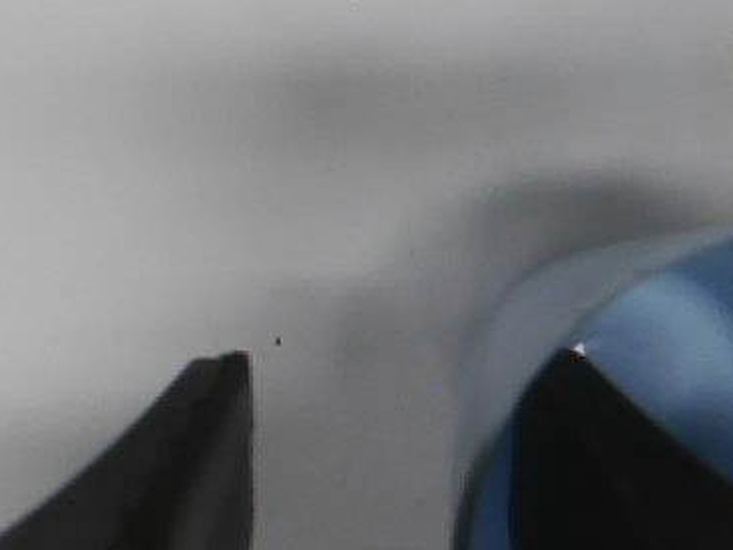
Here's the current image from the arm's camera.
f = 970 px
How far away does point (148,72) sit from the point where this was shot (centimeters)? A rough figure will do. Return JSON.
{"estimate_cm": 17}

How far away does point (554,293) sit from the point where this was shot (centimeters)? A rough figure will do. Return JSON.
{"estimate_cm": 17}

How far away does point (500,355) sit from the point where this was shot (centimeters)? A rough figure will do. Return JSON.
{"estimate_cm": 17}

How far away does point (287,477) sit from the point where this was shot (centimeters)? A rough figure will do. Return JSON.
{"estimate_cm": 18}

